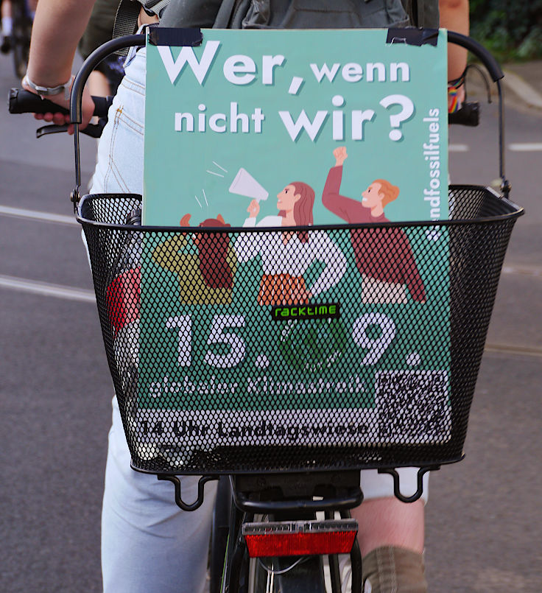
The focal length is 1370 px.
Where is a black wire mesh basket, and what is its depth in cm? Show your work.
Pixel: (294, 340)
Edge pixels: (107, 348), (486, 329)
Size in pixels = sqrt((486 - 107)^2 + (348 - 329)^2) = 379 px
Actual size ≈ 37.5 cm
Depth = focal length * actual size / size in pixels = 1370 * 37.5 / 379 = 135.6 cm
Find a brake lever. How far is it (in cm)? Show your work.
Pixel: (64, 128)
Edge pixels: (36, 131), (104, 127)
Size in pixels = sqrt((104 - 36)^2 + (131 - 127)^2) = 68 px
Actual size ≈ 9.2 cm
Depth = focal length * actual size / size in pixels = 1370 * 9.2 / 68 = 185.4 cm
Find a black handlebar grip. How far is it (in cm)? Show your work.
Pixel: (47, 106)
Edge pixels: (8, 102), (108, 107)
Size in pixels = sqrt((108 - 8)^2 + (107 - 102)^2) = 100 px
Actual size ≈ 13.1 cm
Depth = focal length * actual size / size in pixels = 1370 * 13.1 / 100 = 179.5 cm
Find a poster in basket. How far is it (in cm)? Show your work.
Pixel: (297, 283)
Edge pixels: (289, 442), (303, 32)
Size in pixels = sqrt((303 - 289)^2 + (442 - 32)^2) = 410 px
Actual size ≈ 40.6 cm
Depth = focal length * actual size / size in pixels = 1370 * 40.6 / 410 = 135.7 cm
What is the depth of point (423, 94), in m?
1.367
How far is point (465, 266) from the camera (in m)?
1.346
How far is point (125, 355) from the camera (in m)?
1.366
